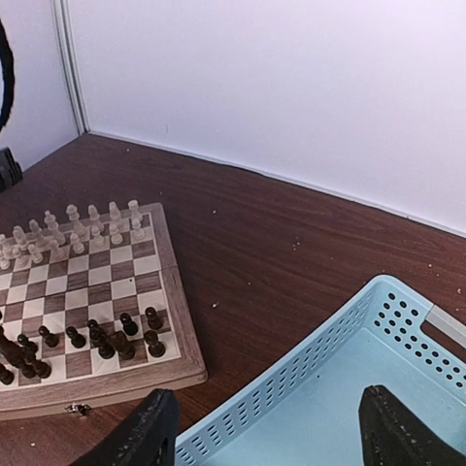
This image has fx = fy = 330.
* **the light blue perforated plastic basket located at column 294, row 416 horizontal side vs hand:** right
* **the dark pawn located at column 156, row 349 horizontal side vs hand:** left
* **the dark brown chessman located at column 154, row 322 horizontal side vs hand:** left
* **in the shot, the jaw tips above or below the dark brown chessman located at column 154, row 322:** below
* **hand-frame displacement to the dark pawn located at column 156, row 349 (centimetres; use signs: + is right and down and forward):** [-11, 14, 16]
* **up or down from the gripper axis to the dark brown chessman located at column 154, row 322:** down
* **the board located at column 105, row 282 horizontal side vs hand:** left
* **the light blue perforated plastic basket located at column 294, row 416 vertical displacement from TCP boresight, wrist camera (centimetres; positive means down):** 19
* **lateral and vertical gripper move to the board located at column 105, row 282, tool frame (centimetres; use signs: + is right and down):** [-20, 12]
